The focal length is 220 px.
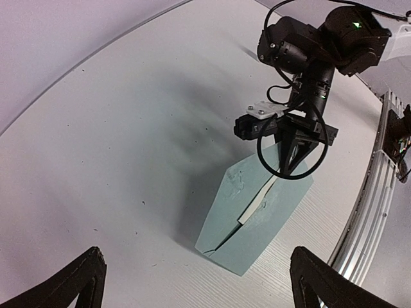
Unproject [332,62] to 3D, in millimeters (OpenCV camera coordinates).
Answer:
(169, -112, 226)

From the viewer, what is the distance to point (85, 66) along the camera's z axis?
0.446 metres

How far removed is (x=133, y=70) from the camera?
0.455m

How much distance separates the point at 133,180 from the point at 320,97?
328 millimetres

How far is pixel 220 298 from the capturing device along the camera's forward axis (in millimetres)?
311

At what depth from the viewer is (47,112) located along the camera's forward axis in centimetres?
39.1

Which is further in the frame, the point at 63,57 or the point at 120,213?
the point at 63,57

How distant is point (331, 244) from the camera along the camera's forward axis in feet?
1.210

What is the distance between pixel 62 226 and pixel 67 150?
14.5cm

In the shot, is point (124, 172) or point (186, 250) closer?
point (186, 250)

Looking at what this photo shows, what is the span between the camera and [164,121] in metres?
0.418

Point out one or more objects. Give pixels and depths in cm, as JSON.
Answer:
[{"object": "envelope", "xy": [269, 224], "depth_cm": 31.0}, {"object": "pale strip", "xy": [257, 202], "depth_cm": 29.7}]

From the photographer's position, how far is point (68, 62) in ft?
1.420

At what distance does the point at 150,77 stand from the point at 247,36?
0.310m

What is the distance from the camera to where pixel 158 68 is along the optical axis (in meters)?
0.464

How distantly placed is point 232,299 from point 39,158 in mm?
448

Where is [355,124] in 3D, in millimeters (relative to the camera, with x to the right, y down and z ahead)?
(436, -73, 498)

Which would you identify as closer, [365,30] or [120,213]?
[365,30]
